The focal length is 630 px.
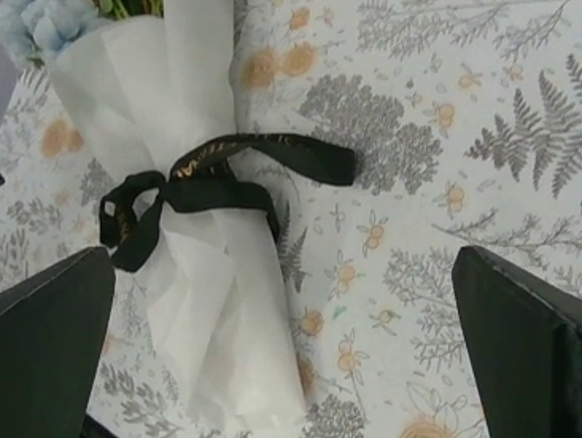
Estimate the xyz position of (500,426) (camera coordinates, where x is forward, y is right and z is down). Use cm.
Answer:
(12.1, 4.0, 3.9)

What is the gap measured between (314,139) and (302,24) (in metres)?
0.119

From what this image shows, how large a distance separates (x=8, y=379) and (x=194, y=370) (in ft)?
1.037

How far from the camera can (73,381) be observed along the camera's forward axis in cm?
12.4

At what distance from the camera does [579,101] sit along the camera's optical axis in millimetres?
379

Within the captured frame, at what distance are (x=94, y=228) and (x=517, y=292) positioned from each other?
55.0 cm

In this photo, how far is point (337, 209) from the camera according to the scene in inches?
18.11

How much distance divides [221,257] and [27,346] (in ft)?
0.978

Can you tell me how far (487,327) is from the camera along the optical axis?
0.126 metres

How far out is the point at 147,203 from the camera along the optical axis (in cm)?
52.4

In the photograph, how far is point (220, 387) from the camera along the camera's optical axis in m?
0.428

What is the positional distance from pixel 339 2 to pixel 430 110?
0.132 metres

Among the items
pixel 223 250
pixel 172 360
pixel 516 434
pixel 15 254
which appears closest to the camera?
pixel 516 434

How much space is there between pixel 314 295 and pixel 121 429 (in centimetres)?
21.6

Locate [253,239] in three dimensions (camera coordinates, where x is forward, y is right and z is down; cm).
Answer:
(44.7, -2.7, 1.4)

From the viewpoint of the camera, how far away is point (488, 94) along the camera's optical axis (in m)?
0.411

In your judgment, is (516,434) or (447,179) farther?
(447,179)

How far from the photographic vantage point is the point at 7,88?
30.34 inches

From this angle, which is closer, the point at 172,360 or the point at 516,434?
the point at 516,434

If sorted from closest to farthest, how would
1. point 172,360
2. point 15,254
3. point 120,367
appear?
1. point 172,360
2. point 120,367
3. point 15,254

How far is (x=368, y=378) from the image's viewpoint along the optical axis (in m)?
0.421

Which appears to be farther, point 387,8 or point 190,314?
point 387,8

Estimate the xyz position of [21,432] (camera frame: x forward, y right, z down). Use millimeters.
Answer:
(101, -43, 34)
